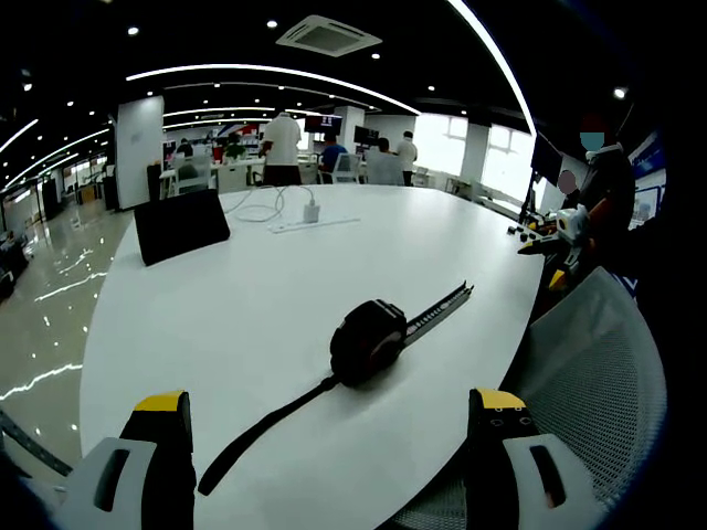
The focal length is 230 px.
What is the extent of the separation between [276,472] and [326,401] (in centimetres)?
9.5

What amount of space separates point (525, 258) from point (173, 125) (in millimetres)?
7642

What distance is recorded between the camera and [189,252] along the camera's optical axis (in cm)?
46.2

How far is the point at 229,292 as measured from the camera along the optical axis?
36.2 cm

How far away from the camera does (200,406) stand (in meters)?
0.189

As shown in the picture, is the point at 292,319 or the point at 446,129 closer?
the point at 292,319

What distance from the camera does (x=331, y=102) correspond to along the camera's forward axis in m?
5.396

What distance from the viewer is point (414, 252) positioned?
1.921ft

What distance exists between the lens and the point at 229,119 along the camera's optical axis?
5046mm

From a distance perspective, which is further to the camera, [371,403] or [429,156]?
[429,156]

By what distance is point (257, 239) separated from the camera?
552mm

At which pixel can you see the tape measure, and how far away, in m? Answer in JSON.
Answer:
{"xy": [370, 341], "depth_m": 0.211}

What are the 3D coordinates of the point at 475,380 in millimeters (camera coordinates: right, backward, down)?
(177, -255, 133)

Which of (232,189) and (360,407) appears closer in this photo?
(360,407)

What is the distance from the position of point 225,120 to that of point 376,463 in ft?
24.744

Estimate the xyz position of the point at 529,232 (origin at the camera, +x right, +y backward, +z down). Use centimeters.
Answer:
(129.4, -121.8, -32.4)

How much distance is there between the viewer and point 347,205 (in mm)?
907

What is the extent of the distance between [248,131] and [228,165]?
3794mm
